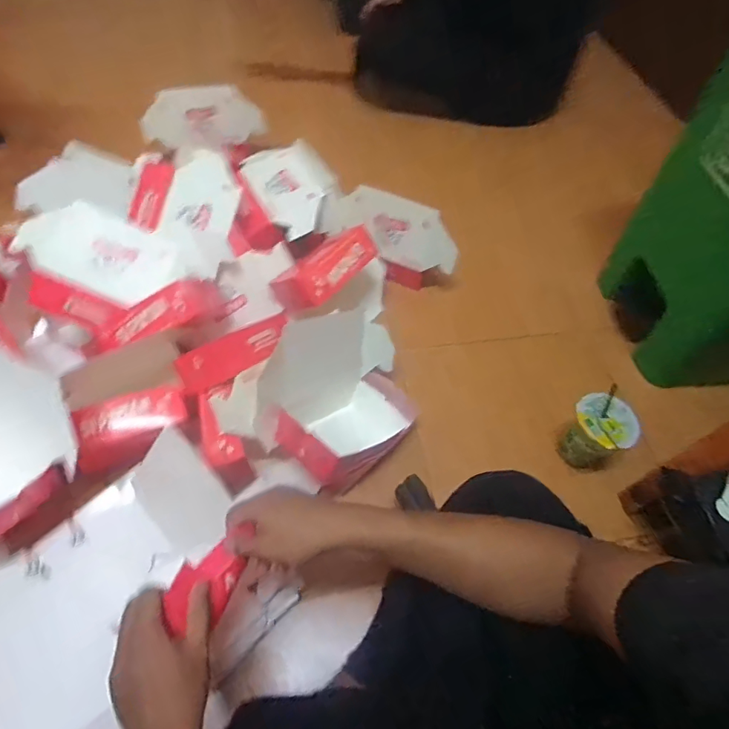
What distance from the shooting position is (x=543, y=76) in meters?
1.241

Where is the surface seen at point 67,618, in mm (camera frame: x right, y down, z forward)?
(-395, 337, 624)

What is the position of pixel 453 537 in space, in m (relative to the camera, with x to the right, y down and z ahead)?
(0.082, 0.159, 0.432)

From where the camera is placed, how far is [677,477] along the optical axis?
0.628 m

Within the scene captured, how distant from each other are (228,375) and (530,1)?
3.867 ft

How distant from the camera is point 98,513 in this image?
671 millimetres

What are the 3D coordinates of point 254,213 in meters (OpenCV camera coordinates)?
(-0.212, -0.290, 0.902)

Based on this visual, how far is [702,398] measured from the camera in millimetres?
859

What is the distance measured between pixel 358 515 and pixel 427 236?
62.6cm

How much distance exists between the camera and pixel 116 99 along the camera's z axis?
1351mm

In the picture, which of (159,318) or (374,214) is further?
(374,214)

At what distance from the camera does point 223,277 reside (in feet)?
2.747

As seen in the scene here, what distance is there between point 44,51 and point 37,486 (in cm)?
122.5

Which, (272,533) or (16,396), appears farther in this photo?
(16,396)

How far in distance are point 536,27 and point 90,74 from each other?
47.02 inches

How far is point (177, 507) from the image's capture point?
67.1 cm

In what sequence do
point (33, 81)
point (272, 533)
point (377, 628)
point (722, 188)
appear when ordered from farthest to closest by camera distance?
point (33, 81) > point (722, 188) > point (377, 628) > point (272, 533)

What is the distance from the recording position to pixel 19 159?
126.7cm

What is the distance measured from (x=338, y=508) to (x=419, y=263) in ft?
1.985

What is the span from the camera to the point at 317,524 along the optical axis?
18.32 inches

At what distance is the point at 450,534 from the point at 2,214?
144.5cm

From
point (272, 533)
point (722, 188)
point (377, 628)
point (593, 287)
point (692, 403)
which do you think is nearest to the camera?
point (272, 533)

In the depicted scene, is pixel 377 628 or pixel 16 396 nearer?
pixel 377 628
